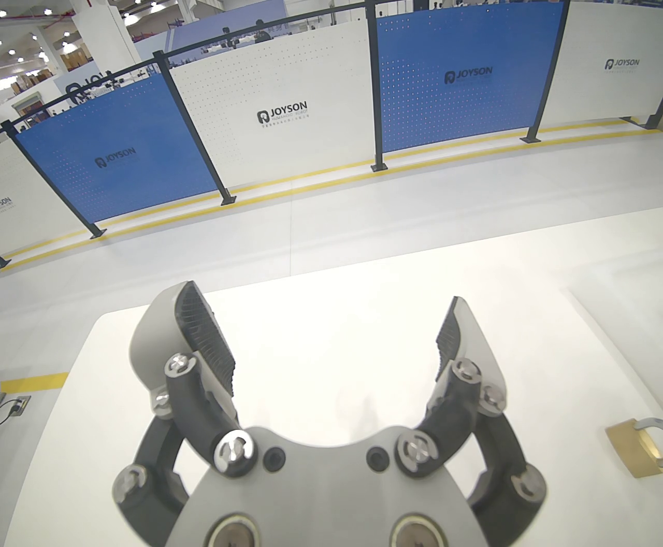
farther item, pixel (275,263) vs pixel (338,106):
Pixel (338,106).
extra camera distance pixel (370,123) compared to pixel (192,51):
43cm.
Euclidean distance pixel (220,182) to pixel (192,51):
89cm.
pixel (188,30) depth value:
202cm.
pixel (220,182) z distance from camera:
212cm.
